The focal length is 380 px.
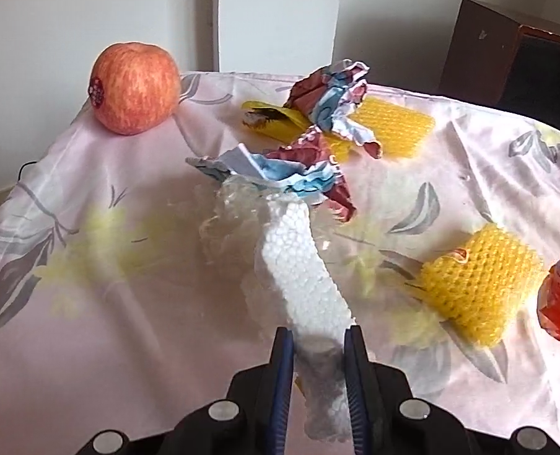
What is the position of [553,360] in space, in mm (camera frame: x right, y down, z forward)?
(155, 76, 168)

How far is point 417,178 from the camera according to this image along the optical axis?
0.279 metres

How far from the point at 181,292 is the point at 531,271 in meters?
0.208

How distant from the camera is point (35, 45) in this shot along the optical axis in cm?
69.2

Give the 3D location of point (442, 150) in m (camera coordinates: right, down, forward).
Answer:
(0.141, -0.069, 0.307)

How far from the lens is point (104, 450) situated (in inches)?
2.53

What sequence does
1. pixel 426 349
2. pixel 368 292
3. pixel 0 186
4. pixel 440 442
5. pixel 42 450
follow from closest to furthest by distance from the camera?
pixel 440 442 < pixel 42 450 < pixel 426 349 < pixel 368 292 < pixel 0 186

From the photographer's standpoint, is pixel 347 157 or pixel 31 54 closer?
pixel 347 157

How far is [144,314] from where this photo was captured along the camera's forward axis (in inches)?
7.41

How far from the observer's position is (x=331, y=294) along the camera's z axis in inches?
5.39

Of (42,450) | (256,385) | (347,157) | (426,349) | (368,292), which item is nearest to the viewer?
(256,385)

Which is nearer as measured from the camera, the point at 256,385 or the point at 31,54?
the point at 256,385

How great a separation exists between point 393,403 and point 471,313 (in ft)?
0.408

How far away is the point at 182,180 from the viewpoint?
0.266 m

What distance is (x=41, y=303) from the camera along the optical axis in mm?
187

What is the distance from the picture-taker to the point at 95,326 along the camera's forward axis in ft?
0.592

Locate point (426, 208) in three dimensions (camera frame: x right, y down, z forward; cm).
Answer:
(10.3, -1.4, 25.6)

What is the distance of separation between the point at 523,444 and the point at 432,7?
1.347m

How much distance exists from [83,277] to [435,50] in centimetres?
135.8

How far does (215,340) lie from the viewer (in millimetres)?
181

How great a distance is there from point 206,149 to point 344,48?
0.990 m

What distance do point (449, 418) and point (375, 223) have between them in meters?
0.180

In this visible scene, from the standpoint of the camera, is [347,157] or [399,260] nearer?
[399,260]
